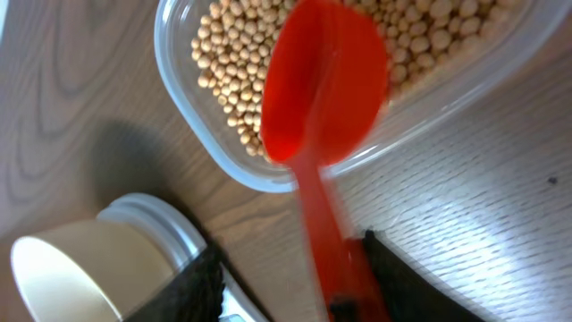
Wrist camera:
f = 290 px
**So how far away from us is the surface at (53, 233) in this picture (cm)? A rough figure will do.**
It's roughly 22 cm from the lens.

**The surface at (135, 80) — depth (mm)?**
263 mm or so.

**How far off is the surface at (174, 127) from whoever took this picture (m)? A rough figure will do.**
0.26 m.

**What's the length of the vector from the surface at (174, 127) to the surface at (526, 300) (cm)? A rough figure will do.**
Straight line: 29 cm.

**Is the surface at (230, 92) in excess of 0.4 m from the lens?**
No

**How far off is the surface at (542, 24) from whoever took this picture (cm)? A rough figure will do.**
Its depth is about 9 cm.

